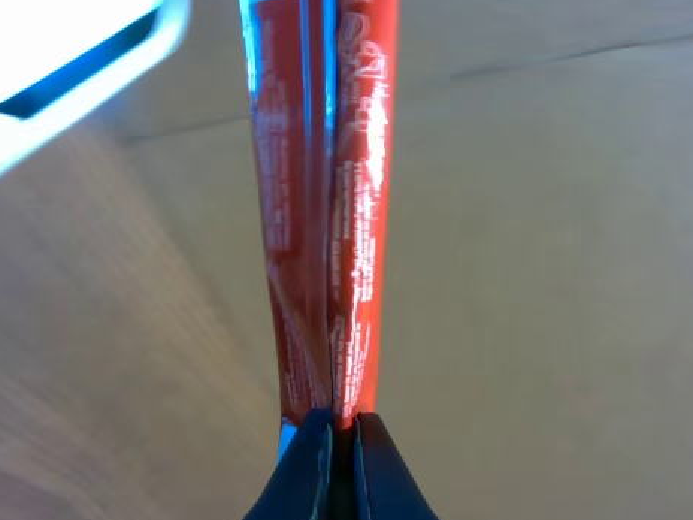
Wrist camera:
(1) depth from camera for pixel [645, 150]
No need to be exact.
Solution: 9 in
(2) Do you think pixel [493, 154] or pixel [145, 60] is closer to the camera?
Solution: pixel [145, 60]
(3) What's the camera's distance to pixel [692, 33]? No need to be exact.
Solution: 8 in
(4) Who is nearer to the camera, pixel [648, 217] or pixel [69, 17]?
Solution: pixel [69, 17]
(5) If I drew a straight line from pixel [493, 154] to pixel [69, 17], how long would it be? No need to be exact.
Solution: 7 in
